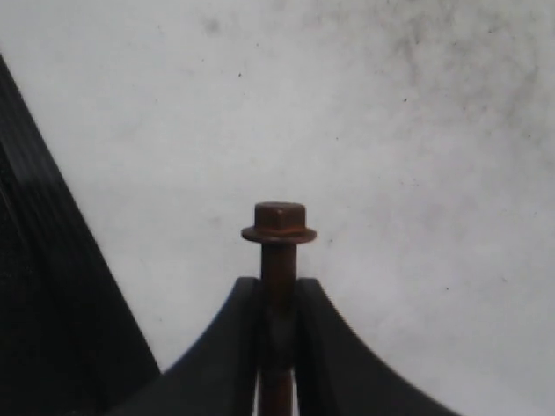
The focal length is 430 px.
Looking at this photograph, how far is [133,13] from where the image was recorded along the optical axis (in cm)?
26.5

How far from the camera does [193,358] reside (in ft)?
0.258

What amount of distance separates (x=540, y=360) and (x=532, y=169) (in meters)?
0.128

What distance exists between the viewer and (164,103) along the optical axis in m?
0.268

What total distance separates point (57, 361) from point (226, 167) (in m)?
0.149

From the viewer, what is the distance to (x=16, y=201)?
255mm

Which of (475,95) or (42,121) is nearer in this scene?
(42,121)

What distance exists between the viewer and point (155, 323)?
0.268 m

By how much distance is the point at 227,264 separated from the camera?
10.74 inches

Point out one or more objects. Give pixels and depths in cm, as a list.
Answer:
- bolt (279, 229): 10.9 cm

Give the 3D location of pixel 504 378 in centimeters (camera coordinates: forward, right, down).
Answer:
(29.1, 15.0, 11.3)

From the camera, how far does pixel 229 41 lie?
271 mm

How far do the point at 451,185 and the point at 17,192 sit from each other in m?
0.271

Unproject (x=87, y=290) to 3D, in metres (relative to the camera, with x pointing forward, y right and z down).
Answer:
(0.258, -0.112, 0.048)

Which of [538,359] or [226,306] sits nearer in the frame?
[226,306]

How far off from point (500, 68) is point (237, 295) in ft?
0.895

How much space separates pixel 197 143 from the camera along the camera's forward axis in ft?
0.886
